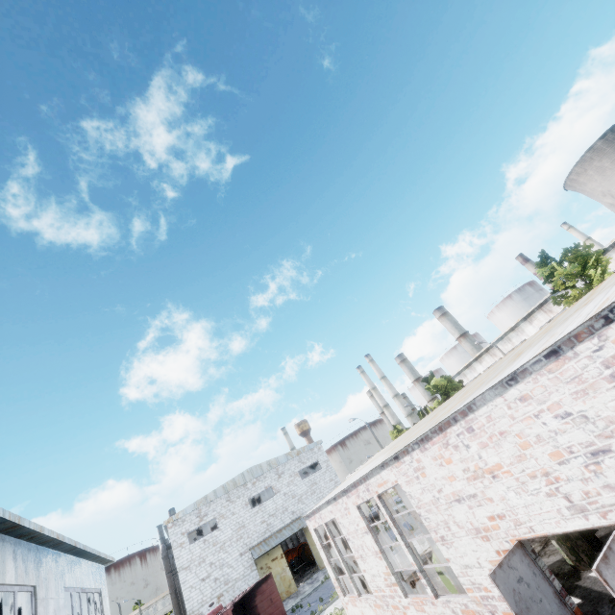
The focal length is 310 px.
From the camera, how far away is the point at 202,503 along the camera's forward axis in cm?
3200

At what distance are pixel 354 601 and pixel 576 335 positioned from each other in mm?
16496

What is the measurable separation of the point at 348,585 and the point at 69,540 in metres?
13.5

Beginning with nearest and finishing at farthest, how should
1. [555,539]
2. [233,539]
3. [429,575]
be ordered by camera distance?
[555,539] → [429,575] → [233,539]

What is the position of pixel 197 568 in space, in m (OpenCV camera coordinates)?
(-10.33, 24.49, 28.86)

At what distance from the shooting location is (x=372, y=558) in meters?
12.3

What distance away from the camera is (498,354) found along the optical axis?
4041 cm

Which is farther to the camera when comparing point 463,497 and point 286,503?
point 286,503

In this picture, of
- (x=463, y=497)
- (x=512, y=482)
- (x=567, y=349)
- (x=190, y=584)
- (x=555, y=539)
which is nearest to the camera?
(x=567, y=349)

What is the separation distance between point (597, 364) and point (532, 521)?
3835 millimetres

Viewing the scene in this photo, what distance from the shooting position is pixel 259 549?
99.5 feet

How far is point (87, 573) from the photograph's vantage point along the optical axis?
493 inches

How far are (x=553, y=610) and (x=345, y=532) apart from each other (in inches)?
365

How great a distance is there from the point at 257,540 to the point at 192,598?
6.80 meters

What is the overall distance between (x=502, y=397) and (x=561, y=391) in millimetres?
1115

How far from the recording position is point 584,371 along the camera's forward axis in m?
5.15

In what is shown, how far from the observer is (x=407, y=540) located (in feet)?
33.8

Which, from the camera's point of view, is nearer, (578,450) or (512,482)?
(578,450)

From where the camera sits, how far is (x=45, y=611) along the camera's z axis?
8273 mm

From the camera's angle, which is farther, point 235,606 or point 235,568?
point 235,568

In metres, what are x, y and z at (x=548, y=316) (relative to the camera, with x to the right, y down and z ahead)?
(27.20, 1.03, 34.75)

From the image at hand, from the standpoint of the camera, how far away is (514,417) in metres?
6.30

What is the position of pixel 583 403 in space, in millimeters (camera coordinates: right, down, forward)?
(4724, 1635, 5258)
